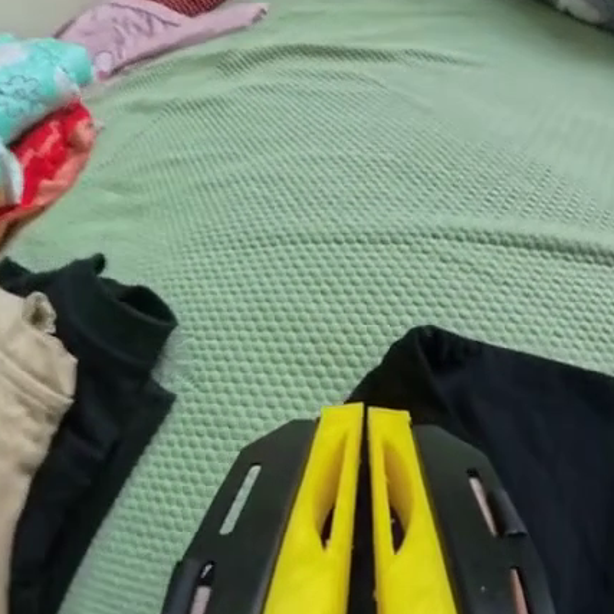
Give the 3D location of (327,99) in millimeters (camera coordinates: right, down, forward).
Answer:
(13, -192, 356)

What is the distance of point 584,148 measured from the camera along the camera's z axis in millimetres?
265

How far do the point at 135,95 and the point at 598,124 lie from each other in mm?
522

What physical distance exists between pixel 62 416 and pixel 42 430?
0.55 inches

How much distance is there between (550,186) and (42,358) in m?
0.310

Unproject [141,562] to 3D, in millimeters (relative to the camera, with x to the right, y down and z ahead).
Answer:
(-89, 120, 165)

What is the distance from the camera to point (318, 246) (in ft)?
0.798

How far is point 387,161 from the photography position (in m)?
0.280

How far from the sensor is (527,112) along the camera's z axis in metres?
0.300

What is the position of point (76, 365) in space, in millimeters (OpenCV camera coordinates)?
(-112, 22, 178)

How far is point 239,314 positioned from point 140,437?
0.086 metres

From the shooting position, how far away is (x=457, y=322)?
194 mm

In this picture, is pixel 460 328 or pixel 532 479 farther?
pixel 460 328

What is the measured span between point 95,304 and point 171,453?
3.39 inches

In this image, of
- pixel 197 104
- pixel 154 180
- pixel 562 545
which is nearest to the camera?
pixel 562 545

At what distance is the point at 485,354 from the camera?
0.177 meters

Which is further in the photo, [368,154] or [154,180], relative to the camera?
[154,180]

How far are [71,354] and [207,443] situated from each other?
81mm

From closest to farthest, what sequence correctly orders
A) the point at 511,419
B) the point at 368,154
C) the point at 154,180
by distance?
the point at 511,419 → the point at 368,154 → the point at 154,180

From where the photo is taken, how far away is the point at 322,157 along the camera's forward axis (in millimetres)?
298

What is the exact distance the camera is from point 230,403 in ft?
0.653

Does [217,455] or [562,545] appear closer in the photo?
[562,545]

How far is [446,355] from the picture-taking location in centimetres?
18.0
